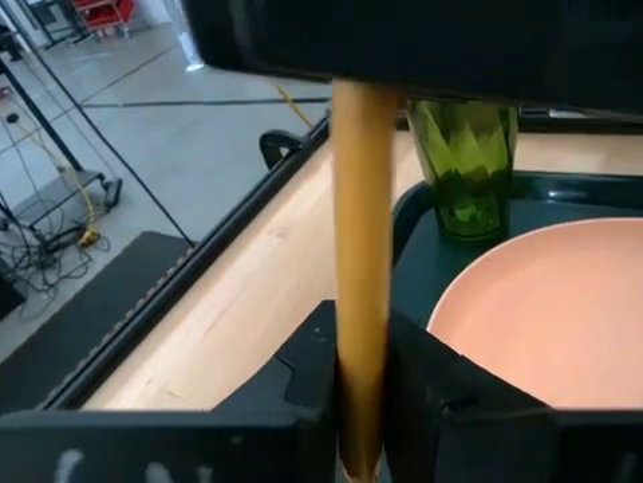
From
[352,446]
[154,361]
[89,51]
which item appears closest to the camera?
[352,446]

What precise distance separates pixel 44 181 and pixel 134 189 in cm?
79.2

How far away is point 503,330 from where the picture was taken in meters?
0.306

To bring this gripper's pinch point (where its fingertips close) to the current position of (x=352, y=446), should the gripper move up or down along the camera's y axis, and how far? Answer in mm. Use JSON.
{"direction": "down", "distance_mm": 19}

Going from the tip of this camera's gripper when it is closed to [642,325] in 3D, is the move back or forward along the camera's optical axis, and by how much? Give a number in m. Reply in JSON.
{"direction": "forward", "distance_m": 0.176}

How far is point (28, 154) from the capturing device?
3329mm

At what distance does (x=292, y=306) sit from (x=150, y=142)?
11.108ft

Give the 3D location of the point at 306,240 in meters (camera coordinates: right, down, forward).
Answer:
(-0.017, -0.001, 0.474)

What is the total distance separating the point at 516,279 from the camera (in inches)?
13.25

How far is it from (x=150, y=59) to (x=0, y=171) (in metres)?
2.305

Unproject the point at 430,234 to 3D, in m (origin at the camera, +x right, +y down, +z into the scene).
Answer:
(0.105, -0.007, 0.421)

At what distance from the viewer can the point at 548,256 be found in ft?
1.139

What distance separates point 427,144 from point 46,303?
96.72 inches

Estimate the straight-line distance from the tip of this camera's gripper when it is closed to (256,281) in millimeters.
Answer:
348

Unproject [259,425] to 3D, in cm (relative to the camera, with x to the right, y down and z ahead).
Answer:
(-0.5, 1.5, 3.4)

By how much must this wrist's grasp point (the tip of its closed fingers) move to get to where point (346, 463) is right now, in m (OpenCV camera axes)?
(-0.003, 0.023, -0.026)

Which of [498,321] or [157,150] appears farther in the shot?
[157,150]

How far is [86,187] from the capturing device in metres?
2.941

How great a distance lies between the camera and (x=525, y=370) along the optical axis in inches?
11.25

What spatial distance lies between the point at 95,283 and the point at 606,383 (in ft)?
7.779

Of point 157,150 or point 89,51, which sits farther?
point 89,51

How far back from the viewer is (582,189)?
39.4 centimetres

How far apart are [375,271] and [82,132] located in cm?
417.6

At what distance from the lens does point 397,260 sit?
15.93 inches

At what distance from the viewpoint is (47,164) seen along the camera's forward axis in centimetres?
322.5

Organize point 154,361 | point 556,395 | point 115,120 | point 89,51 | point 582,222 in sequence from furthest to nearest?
1. point 89,51
2. point 115,120
3. point 154,361
4. point 582,222
5. point 556,395

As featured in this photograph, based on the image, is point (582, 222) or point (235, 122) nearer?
point (582, 222)
